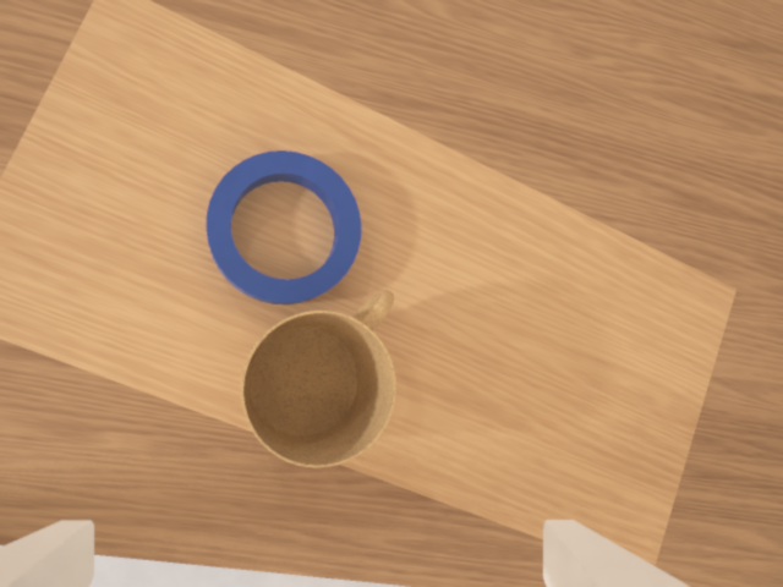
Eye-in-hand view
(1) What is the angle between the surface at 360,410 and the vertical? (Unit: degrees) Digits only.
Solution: 6
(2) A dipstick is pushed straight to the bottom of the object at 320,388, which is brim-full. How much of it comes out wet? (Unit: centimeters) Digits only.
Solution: 9
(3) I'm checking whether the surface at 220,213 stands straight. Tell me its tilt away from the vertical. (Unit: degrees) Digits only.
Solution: 90
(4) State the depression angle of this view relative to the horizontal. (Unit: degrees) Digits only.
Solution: 75
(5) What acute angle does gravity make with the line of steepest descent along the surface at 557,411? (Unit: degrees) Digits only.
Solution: 90
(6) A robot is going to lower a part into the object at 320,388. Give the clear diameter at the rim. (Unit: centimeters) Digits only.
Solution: 9
